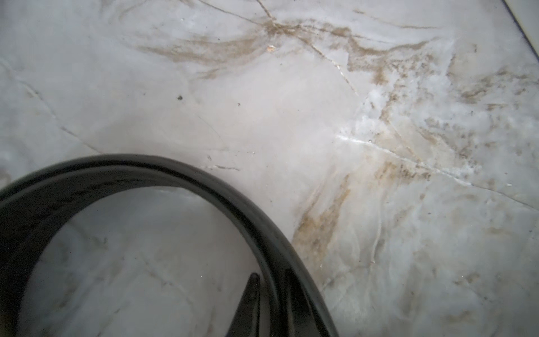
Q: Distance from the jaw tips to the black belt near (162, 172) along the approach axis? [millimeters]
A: 19 millimeters.
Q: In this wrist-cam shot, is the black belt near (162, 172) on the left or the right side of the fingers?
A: Left.
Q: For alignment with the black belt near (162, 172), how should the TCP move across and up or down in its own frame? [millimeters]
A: Left: 50 millimeters / up: 49 millimeters.
